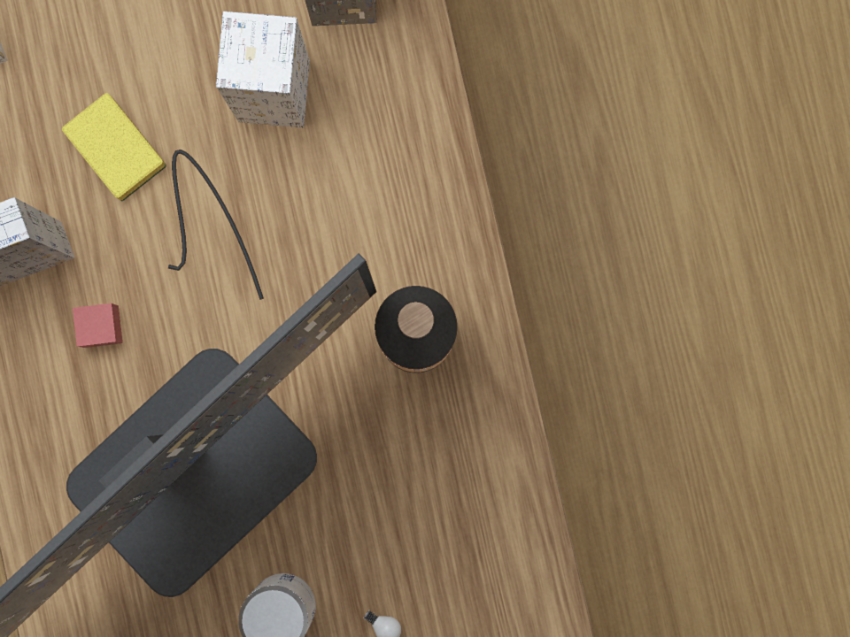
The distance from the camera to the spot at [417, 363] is 146 centimetres.
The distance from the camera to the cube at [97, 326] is 162 centimetres.
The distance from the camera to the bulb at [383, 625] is 162 centimetres.
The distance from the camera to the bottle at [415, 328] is 136 centimetres.
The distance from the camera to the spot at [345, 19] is 166 centimetres.
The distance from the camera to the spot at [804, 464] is 229 centimetres.
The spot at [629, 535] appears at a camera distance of 229 centimetres.
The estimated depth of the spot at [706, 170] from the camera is 232 centimetres.
